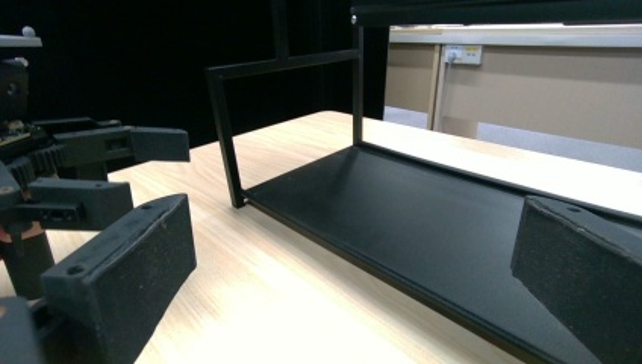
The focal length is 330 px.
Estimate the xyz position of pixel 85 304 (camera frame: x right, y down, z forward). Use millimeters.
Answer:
(-40, 21, 55)

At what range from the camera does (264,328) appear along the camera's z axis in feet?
0.812

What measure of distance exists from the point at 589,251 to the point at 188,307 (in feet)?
0.895

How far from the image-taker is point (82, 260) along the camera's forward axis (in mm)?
60

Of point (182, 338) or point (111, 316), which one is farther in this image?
point (182, 338)

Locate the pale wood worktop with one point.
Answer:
[280,296]

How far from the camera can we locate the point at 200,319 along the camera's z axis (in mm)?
257

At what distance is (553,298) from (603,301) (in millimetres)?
13

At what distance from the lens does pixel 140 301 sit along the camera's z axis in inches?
2.73

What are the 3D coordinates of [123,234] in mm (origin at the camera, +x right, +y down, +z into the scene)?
(-42, 11, 70)

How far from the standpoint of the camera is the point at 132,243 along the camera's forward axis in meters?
0.068

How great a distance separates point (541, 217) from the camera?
3.24 inches

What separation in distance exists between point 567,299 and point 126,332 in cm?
9.7

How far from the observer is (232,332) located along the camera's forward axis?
245mm

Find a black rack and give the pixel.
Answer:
(423,220)

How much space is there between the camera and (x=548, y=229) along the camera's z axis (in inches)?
3.15

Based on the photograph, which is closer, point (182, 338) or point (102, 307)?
point (102, 307)
